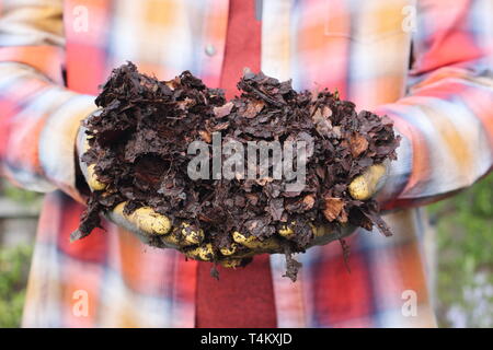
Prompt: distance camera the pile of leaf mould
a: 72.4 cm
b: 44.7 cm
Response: a

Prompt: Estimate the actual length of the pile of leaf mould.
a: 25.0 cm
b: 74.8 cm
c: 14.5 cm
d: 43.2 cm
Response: a

